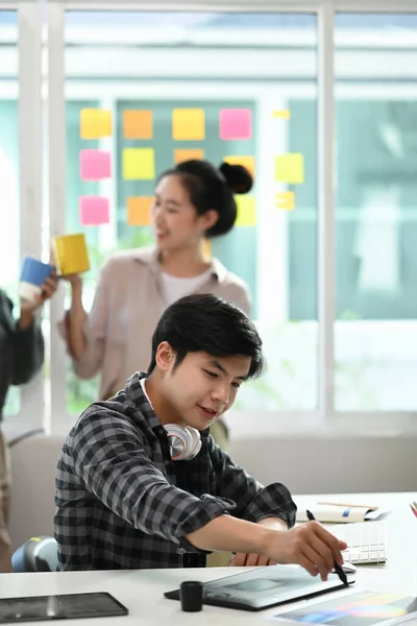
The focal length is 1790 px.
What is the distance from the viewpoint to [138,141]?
6.98 meters

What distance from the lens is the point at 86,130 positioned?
22.8ft

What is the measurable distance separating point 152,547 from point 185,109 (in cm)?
395

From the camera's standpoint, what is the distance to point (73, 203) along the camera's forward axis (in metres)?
6.94

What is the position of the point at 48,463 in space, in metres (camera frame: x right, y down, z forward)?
(-0.59, 0.56, 6.66)

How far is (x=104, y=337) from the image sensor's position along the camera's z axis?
662 centimetres

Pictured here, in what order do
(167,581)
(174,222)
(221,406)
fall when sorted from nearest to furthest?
1. (167,581)
2. (221,406)
3. (174,222)

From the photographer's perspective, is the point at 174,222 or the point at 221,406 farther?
the point at 174,222

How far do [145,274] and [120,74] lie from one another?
95 centimetres

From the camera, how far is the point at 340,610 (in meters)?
2.56

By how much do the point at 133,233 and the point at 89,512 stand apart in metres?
3.77

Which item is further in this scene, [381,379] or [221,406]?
[381,379]

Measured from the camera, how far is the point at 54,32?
22.4ft

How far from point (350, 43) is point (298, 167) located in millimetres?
541

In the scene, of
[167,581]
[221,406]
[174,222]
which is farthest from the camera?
[174,222]

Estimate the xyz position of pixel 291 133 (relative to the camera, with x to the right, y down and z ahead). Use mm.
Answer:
(331, -718, 7152)

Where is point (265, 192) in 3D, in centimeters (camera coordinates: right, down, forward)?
(23, -48, 712)

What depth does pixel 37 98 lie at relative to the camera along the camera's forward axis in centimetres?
684

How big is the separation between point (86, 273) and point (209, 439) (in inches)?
132

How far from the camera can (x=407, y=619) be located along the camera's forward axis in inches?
97.2

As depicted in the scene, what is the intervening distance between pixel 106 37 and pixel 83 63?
138 mm

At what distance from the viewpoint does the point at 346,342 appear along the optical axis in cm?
720

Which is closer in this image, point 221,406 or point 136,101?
point 221,406
